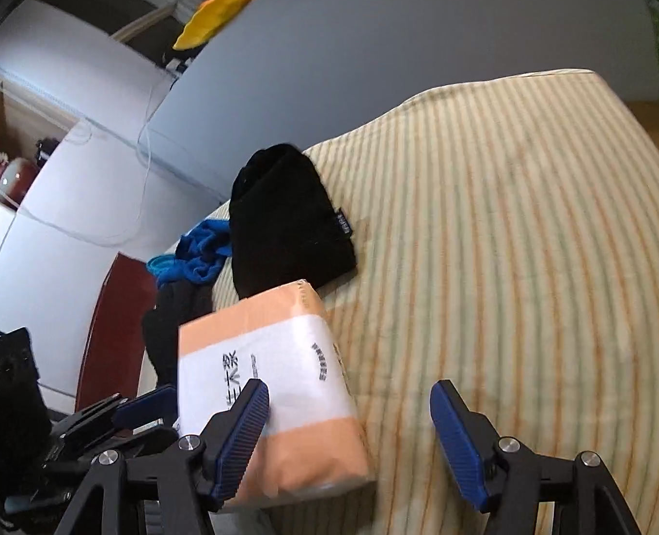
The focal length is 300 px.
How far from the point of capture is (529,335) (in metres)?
0.10

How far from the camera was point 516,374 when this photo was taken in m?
0.10

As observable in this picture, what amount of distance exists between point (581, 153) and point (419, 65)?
39.9 cm

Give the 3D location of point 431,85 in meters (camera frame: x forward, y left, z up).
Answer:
(0.436, -0.172, 0.328)

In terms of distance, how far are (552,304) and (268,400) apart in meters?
0.13

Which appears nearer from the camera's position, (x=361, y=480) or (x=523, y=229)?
(x=361, y=480)

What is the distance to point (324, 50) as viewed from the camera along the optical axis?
41.0cm

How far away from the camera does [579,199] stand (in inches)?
4.36

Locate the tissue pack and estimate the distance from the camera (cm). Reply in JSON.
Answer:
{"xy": [300, 396], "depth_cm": 11.8}

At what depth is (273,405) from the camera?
11.7cm

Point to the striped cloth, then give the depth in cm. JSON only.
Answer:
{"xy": [540, 285], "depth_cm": 11.0}

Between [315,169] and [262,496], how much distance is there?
0.23 m

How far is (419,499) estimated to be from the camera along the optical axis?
0.322 feet

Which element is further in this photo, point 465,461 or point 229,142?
point 229,142

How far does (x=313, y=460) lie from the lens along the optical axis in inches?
3.89

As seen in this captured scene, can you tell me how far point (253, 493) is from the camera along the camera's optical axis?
0.10 metres

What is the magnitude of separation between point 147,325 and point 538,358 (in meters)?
0.34

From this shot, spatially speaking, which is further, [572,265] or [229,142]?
[229,142]

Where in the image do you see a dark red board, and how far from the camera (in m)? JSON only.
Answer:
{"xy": [110, 328], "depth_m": 0.385}

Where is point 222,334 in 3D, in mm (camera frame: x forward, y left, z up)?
(149, 58, -34)

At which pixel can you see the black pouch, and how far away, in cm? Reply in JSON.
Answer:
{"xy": [289, 221], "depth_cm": 21.7}
